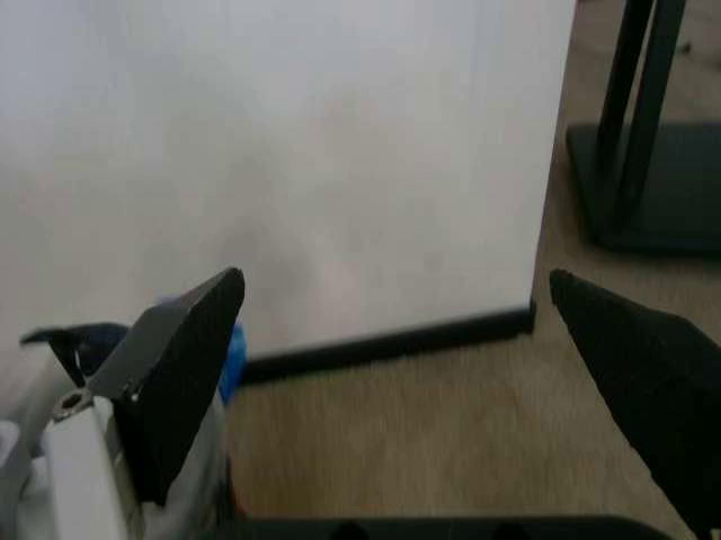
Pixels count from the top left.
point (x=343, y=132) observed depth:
49 cm
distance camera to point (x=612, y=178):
84 cm
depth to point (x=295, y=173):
52 cm
